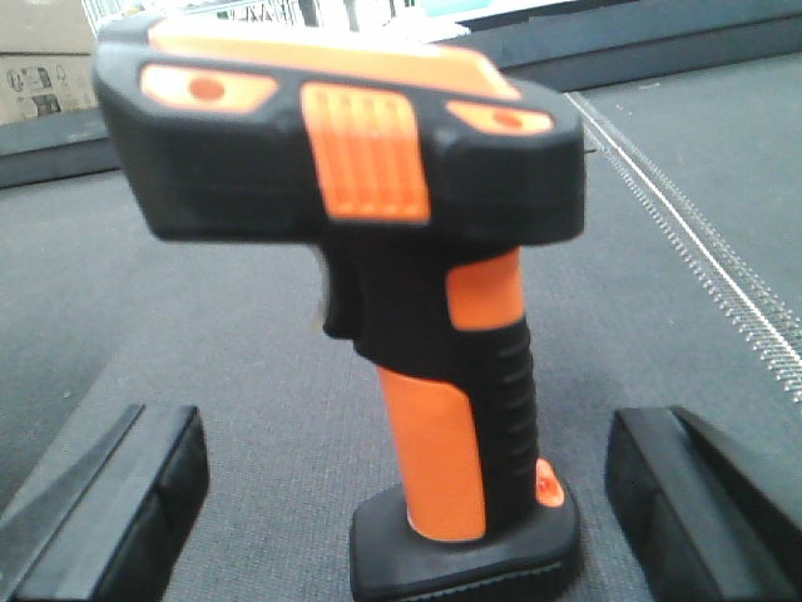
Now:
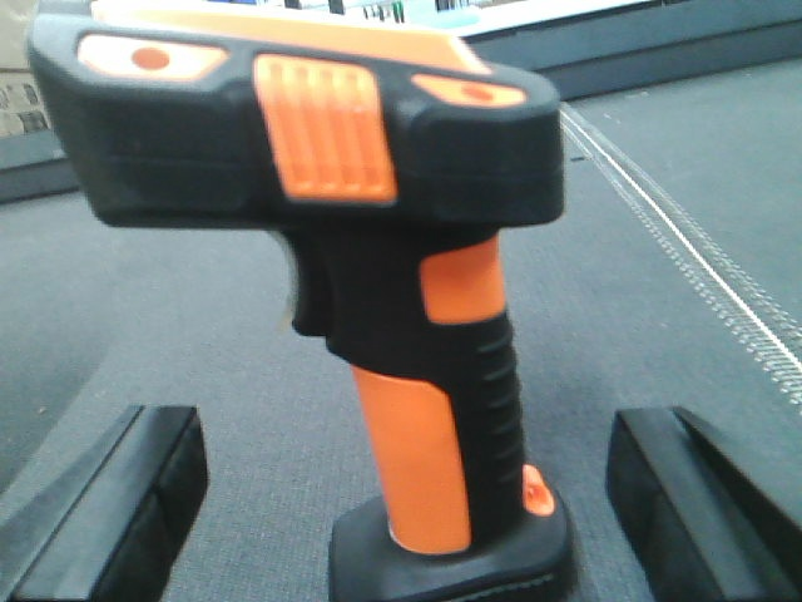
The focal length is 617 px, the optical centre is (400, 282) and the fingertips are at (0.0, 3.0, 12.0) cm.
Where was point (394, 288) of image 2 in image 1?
[422, 297]
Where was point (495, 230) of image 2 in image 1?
[517, 244]
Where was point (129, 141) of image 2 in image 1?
[188, 167]
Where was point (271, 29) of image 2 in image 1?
[315, 57]
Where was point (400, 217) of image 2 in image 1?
[431, 235]
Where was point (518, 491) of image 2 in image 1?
[531, 484]
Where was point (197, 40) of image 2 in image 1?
[248, 70]
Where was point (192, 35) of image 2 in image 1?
[243, 65]
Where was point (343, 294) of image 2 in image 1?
[374, 301]
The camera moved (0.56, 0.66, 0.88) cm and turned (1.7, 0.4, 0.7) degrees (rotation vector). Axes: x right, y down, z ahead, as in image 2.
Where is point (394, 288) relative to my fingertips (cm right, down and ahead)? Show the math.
In image 1: (422, 297)
Lens distortion: small
Without the rotation = (422, 297) rotated by (-1.7, -0.4, -0.7) degrees = (418, 315)
Shift in y = 315 − 288 = 27 px
Pixels from centre = 315 − 282 = 33 px
Depth = (focal length × move down − pixels from centre × move ahead) / shift = (617 × 0.66 − 33 × 0.88) / 27 = (407.22 − 29.04) / 27 = 378.18 / 27 = 14.0 cm
Right of the camera = (x − centre x) × depth / focal length = (394 − 400) × 14.0 / 617 = -0.1 cm
Down from the camera = (y − centre y) × depth / focal length = (288 − 282) × 14.0 / 617 = 0.1 cm
From the fingertips = (right, down, depth) − fingertips = (-0.1, 0.1, 14.0) − (0.0, 3.0, 12.0) = (-0.1, -2.9, 2.0) cm
Between the fingers? no
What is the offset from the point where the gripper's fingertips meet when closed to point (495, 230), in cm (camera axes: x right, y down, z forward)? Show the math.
In image 1: (517, 244)
Lens distortion: small
Without the rotation = (517, 244) rotated by (-1.7, -0.4, -0.7) degrees = (512, 261)
Shift in y = 261 − 230 = 31 px
Pixels from centre = 261 − 282 = -21 px
Depth = (focal length × move down − pixels from centre × move ahead) / shift = (617 × 0.66 − (-21) × 0.88) / 31 = (407.22 − (-18.48)) / 31 = 425.7 / 31 = 13.7 cm
Right of the camera = (x − centre x) × depth / focal length = (495 − 400) × 13.7 / 617 = 2.1 cm
Down from the camera = (y − centre y) × depth / focal length = (230 − 282) × 13.7 / 617 = -1.2 cm
From the fingertips = (right, down, depth) − fingertips = (2.1, -1.2, 13.7) − (0.0, 3.0, 12.0) = (2.1, -4.2, 1.7) cm
Between the fingers? no
